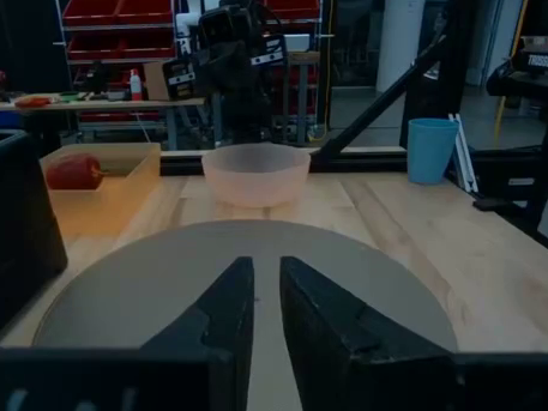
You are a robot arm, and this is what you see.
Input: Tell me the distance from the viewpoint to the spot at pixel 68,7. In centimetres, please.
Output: The depth is 336.8 centimetres.
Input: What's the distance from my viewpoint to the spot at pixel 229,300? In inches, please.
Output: 3.0 inches from the camera.
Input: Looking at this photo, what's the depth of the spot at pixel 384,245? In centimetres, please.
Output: The camera is 51.4 centimetres from the spot at pixel 384,245.
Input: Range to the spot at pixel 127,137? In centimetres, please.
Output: Roughly 370.0 centimetres.
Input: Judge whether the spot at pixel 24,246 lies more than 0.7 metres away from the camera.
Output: No.
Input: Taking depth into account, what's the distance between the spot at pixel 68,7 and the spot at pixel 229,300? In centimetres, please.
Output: Looks like 419.9 centimetres.
